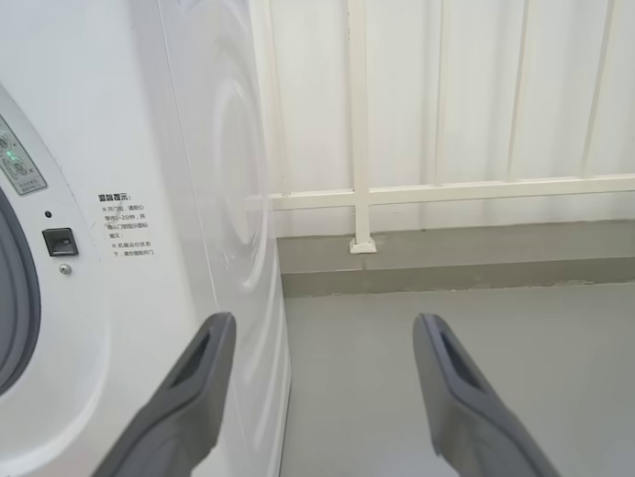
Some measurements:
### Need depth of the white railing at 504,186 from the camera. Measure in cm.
About 111.6 cm from the camera.

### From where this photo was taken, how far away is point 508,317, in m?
Roughly 0.978 m from the viewpoint.

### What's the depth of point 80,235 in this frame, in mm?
I'd estimate 326 mm.

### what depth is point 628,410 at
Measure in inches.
It's roughly 27.8 in from the lens.

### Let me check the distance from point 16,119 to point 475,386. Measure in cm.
It's about 33.3 cm.

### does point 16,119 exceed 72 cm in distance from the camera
No.

